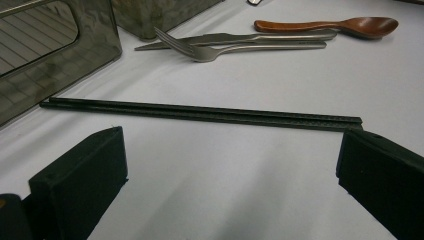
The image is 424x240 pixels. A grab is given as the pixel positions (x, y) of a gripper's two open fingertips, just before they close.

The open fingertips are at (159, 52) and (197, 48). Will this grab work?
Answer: No

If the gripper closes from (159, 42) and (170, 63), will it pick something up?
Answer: Yes

